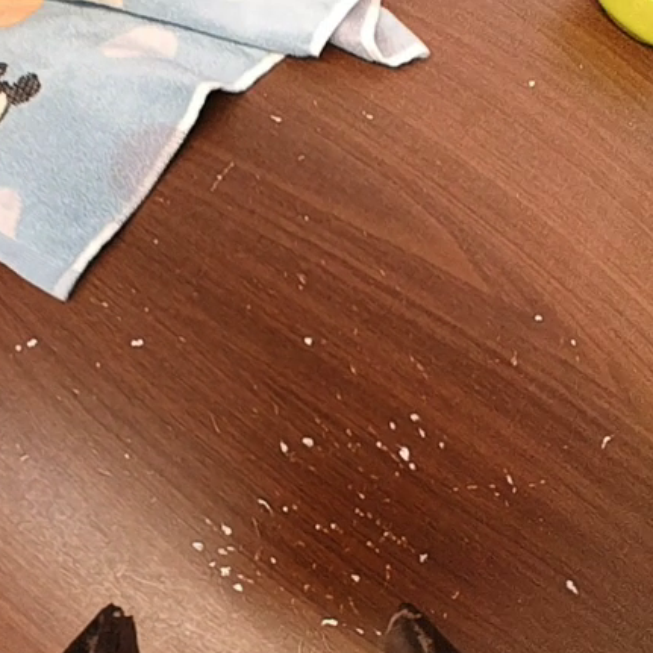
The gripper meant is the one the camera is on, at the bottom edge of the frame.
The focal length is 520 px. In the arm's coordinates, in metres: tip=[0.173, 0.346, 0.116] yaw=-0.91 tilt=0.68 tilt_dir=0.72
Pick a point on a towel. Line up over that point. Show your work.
Towel: pixel (34, 117)
Where the gripper would land: (272, 563)
Error right in the picture ≈ -0.125 m
Error up in the picture ≈ 0.222 m
Picture right, in the arm's axes = (cos(yaw), sin(yaw)) = (cos(-0.91), sin(-0.91)) = (0.614, -0.790)
Picture up, in the arm's axes = (-sin(yaw), cos(yaw)) = (0.790, 0.614)
Move = error right · picture right + error up · picture up = -0.125 · (0.614, -0.790) + 0.222 · (0.790, 0.614) = (0.099, 0.235) m
Goal = tip + move = (0.173, 0.346) + (0.099, 0.235) = (0.272, 0.581) m
Length of the move = √(0.099² + 0.235²) = 0.255 m
Lined up before moving (within 0.02 m)? 0.255 ≥ 0.02, so no
